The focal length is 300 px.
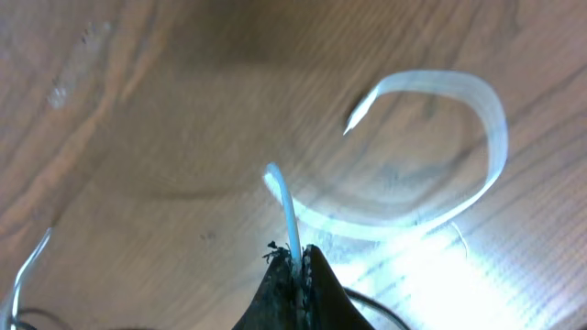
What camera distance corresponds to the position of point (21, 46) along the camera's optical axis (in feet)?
0.764

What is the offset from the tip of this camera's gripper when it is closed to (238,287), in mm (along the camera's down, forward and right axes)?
(69, 154, -44)

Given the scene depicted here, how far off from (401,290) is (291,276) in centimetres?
19.2

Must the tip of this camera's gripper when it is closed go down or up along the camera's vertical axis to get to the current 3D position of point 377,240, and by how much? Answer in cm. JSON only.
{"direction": "down", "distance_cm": 2.4}

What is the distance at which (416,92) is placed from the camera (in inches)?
8.15

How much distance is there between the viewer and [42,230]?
26.1 cm

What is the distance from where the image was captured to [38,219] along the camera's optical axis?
0.851 ft

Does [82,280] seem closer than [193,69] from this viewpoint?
No

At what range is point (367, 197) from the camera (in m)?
0.224

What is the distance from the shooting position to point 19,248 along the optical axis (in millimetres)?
267

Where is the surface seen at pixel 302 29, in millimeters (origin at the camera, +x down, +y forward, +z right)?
(-94, 208, 8)

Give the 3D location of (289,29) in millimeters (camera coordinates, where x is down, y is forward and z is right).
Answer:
(-95, 209, -1)

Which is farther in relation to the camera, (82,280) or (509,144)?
(82,280)

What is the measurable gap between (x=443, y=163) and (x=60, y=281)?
342 mm

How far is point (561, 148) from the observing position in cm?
20.3

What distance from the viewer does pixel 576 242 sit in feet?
0.697

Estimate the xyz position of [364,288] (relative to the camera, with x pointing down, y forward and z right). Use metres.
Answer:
(0.099, 0.236, 0.059)

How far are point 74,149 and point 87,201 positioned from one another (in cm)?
4.4

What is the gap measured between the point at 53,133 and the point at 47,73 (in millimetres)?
47

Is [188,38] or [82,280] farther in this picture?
[82,280]

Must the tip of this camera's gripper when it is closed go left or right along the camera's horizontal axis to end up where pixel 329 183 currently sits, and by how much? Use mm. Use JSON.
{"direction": "right", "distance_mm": 30}

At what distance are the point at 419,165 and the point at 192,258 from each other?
0.196m

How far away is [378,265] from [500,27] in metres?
0.187

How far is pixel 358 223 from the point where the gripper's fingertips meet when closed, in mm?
143

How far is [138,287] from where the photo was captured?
0.853 feet
